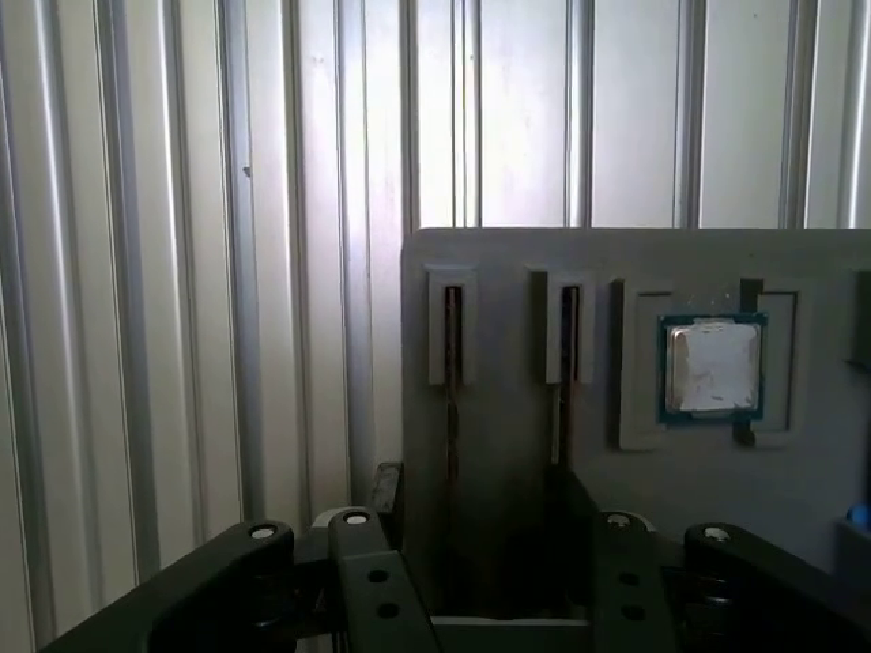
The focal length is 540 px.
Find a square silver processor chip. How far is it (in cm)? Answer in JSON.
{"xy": [712, 354], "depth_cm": 17.6}
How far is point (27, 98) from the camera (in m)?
0.180
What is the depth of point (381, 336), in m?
0.191
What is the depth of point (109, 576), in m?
0.200
